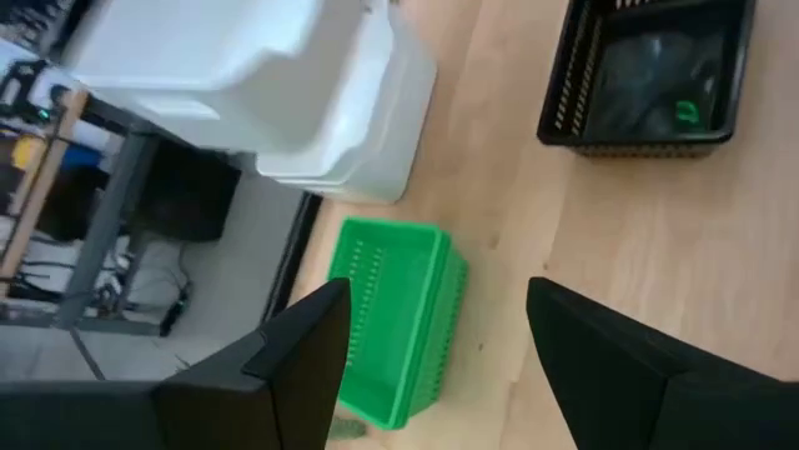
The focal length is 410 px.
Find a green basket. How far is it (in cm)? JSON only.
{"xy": [401, 263], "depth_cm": 40.3}
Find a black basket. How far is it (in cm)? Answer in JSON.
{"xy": [603, 20], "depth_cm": 33.8}
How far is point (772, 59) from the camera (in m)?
0.276
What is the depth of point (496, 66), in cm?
41.8
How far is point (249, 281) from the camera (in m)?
1.921
